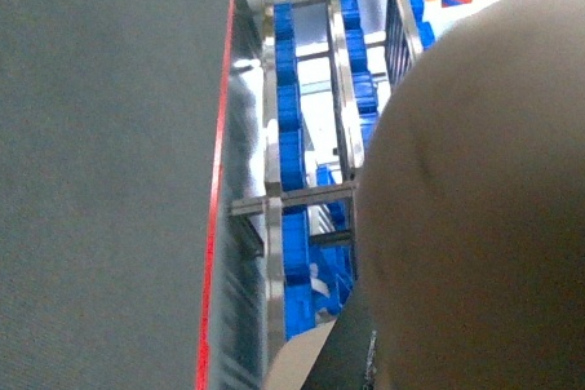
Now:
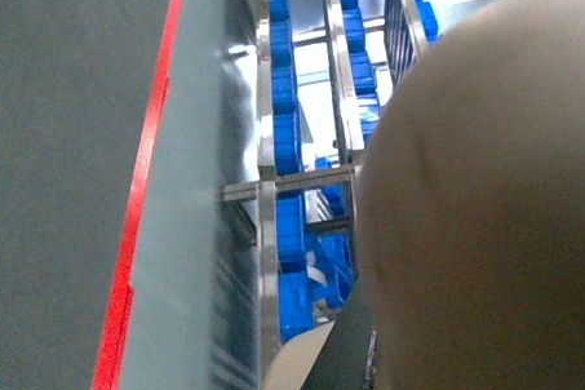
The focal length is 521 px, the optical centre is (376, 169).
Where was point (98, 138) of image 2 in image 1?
[191, 235]
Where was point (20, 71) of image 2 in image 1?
[151, 204]
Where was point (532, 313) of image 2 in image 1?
on the gripper
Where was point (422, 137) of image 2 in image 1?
on the gripper
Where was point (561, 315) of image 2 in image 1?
on the gripper
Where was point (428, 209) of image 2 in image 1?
on the gripper
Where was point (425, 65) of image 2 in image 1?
on the gripper
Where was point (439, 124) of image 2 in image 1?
on the gripper
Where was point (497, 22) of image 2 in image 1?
on the gripper
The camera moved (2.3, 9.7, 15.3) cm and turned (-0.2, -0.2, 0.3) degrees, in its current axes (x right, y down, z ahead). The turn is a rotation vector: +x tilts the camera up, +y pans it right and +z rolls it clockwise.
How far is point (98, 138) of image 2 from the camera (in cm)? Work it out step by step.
In image 1: (191, 235)
Lens distortion: small
Without the rotation = (191, 235) rotated by (0.2, 0.2, -0.3) degrees = (193, 234)
Shift in y = 234 - 138 = 96 px
Pixels from centre = 234 - 169 = 65 px
Depth = (focal length × move down - pixels from centre × move ahead) / shift = (521 × 9.7 - 65 × 15.3) / 96 = (5053.7 - 994.5) / 96 = 4059.2 / 96 = 42.3 cm
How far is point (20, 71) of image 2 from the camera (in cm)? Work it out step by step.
In image 1: (151, 204)
Lens distortion: small
Without the rotation = (151, 204) rotated by (0.2, 0.2, -0.3) degrees = (153, 203)
Shift in x = 153 - 20 = 133 px
Pixels from centre = 153 - 376 = -223 px
Depth = (focal length × move right - pixels from centre × move ahead) / shift = (521 × 2.3 - (-223) × 15.3) / 133 = (1198.3 - (-3411.9)) / 133 = 4610.2 / 133 = 34.7 cm
